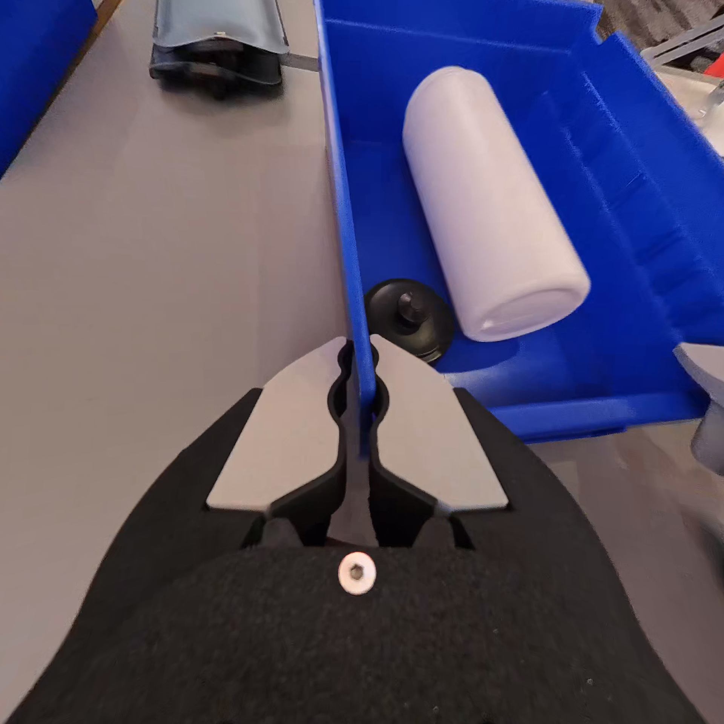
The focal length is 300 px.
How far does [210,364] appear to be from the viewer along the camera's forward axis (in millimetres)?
188

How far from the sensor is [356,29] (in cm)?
21.0

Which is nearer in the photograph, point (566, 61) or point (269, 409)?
point (269, 409)

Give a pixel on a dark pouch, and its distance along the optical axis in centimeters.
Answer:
[217, 43], 24.7 centimeters

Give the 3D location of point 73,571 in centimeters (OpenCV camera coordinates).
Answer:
(-13.5, 9.8, 14.2)

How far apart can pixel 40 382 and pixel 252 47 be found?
11.96 inches

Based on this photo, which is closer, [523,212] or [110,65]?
[523,212]

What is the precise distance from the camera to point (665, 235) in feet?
0.608

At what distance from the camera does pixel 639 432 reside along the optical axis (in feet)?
0.692

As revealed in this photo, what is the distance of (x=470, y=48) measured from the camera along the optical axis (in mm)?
228

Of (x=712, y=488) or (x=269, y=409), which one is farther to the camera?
(x=712, y=488)

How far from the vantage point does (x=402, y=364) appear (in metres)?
0.106

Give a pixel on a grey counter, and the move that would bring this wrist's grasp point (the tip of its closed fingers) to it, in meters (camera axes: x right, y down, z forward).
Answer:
(176, 254), offset (-0.129, -0.065, 0.070)

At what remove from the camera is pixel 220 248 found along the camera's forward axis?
0.220 meters

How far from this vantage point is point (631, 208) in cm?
20.1

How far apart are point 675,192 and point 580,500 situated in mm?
193

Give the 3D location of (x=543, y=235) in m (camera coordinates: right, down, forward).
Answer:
(0.102, -0.071, 0.170)

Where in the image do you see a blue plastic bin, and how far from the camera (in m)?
(548,415), 0.147 m

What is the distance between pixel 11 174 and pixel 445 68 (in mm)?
322
